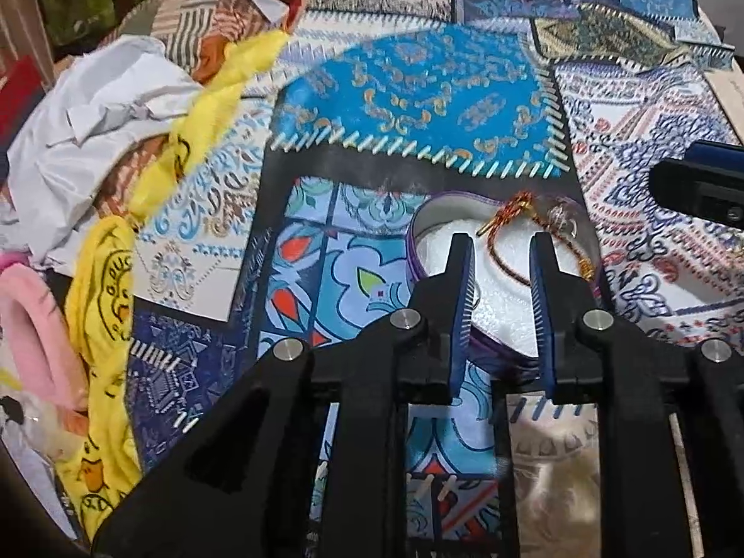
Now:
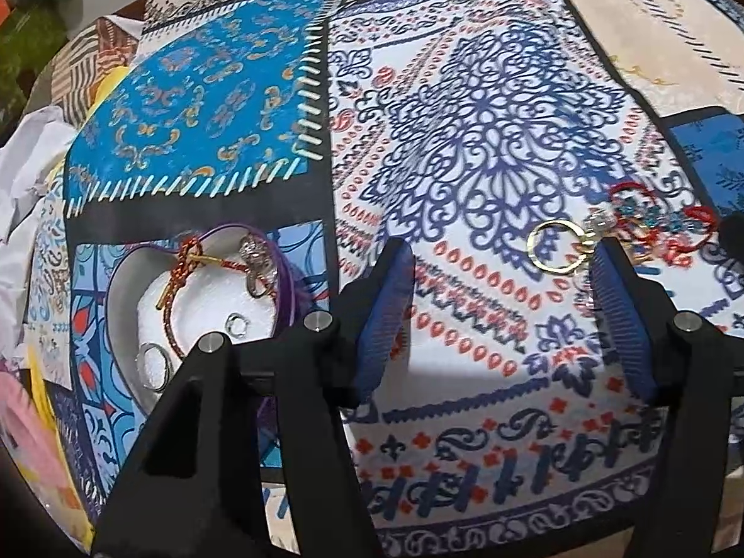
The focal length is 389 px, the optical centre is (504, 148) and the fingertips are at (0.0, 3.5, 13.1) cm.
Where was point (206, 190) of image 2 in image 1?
[468, 168]
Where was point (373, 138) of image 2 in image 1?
[605, 165]
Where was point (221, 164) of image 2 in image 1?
[477, 152]
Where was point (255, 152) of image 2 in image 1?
[514, 151]
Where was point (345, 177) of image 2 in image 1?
[590, 186]
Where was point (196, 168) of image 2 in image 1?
[455, 148]
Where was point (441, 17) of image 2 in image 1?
[636, 94]
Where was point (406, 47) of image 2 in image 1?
[614, 108]
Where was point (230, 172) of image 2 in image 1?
[489, 160]
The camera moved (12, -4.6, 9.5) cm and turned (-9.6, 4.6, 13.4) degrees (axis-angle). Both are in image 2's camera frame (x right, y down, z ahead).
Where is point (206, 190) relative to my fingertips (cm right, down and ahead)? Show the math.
In image 1: (468, 168)
Lens distortion: too large to triangulate
Estimated depth ~ 16.8 cm
Right of the camera ~ -16.6 cm
Down from the camera ~ 2.3 cm
From the fingertips = (right, down, depth) - fingertips = (-16.6, 2.3, 16.8) - (0.0, 3.5, 13.1) = (-16.6, -1.2, 3.7) cm
Would closing now pinch that exact spot? no
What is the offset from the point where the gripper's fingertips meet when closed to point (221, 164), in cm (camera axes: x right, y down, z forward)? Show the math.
In image 1: (477, 152)
Lens distortion: too large to triangulate
Estimated depth ~ 17.9 cm
Right of the camera ~ -16.3 cm
Down from the camera ~ 0.9 cm
From the fingertips = (right, down, depth) - fingertips = (-16.3, 0.9, 17.9) - (0.0, 3.5, 13.1) = (-16.3, -2.6, 4.8) cm
Would closing now pinch that exact spot? no
